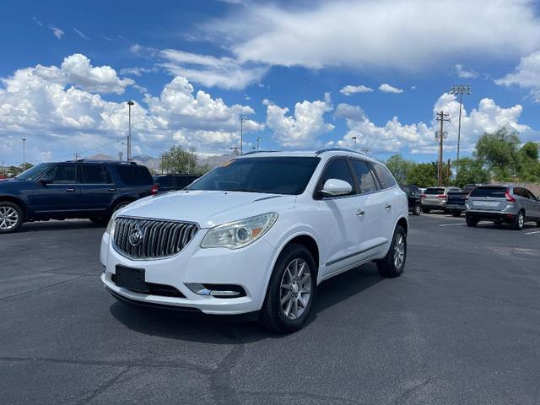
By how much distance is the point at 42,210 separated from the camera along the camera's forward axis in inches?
470

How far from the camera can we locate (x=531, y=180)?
6644cm

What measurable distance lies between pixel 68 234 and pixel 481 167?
216 feet

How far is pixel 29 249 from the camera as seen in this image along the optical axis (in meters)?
9.31

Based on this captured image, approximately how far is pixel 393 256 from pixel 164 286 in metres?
4.12

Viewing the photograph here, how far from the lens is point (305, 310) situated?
465 centimetres

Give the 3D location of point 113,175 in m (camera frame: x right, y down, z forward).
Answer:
(-4.40, -0.77, 13.27)

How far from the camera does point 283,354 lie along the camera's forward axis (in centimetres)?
396

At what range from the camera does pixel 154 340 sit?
4203 millimetres

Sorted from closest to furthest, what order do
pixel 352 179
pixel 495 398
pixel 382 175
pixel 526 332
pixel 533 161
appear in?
1. pixel 495 398
2. pixel 526 332
3. pixel 352 179
4. pixel 382 175
5. pixel 533 161

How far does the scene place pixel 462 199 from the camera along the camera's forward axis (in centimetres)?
2584

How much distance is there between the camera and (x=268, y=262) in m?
4.09

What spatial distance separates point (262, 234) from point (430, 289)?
344 cm

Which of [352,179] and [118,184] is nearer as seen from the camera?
[352,179]

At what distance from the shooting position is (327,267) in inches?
201

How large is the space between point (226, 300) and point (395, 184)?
4428 mm

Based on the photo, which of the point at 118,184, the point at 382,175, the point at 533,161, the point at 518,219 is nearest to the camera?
the point at 382,175

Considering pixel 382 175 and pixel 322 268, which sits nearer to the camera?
pixel 322 268

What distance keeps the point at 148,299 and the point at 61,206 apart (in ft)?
30.4

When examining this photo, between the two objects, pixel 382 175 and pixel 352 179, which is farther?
pixel 382 175

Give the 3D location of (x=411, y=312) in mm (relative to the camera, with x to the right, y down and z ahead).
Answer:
(1595, 1243, 5320)

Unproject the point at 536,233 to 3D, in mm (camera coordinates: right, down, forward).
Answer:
(9169, 1061, 16234)

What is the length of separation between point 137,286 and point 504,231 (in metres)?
15.6
